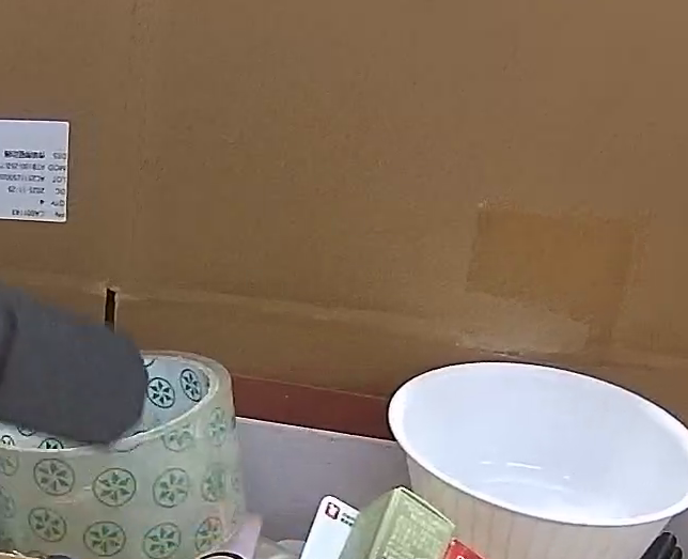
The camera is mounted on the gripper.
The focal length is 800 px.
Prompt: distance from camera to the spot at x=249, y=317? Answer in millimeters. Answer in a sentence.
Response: Looking through the camera, the spot at x=249, y=317 is about 284 millimeters away.

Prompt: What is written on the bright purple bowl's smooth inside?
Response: The bowl is white inside, not bright purple, and no writing can be seen there.

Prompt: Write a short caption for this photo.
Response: Assorted household items sit crowded together in front of a brown cardboard surface.

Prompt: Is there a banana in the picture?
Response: No, there is no banana in view.

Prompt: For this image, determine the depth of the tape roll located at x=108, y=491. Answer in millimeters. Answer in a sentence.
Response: The image puts the tape roll located at x=108, y=491 at a depth of 196 millimeters.

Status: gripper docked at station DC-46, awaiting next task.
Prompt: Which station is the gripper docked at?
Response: DC-46

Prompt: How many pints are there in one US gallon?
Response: There are eight pints in one US gallon.

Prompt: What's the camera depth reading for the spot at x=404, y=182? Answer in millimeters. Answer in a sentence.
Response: The camera is separated from the spot at x=404, y=182 by 278 millimeters.

